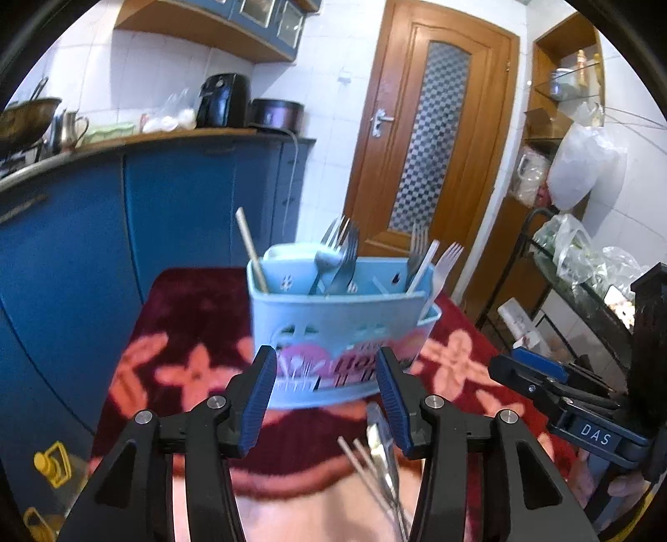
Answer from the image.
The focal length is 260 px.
**Question:** How far is the surface at [423, 454] to the surface at [327, 89]? Round it. Don't use digits.
**Answer:** one hundred seventy centimetres

**Question:** In this image, which is closer: the surface at [475, 265] or the surface at [354, 458]?
**Answer:** the surface at [354, 458]

**Question:** What is the distance between the camera and the surface at [297, 401]? Round it. Don't use digits.
**Answer:** twenty-five centimetres

**Question:** is the surface at [423, 454] nearer to camera compared to the surface at [284, 358]
Yes or no?
**Answer:** yes

**Question:** In terms of distance to the camera, which is greater: the surface at [237, 146] or the surface at [327, 89]?
**Answer:** the surface at [327, 89]

**Question:** What is the distance between the surface at [284, 358] and the surface at [297, 401], measured point to point? Round it. Don't use digits.
**Answer:** seven centimetres

